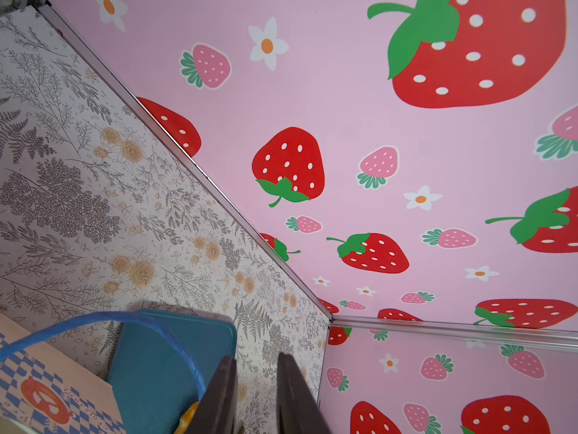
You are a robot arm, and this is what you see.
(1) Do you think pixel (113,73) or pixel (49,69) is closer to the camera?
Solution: pixel (49,69)
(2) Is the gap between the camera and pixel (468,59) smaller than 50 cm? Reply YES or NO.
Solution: YES
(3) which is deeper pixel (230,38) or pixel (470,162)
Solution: pixel (470,162)
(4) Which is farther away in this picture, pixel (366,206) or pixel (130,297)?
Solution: pixel (366,206)
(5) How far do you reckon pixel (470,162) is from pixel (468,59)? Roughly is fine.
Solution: approx. 15 cm
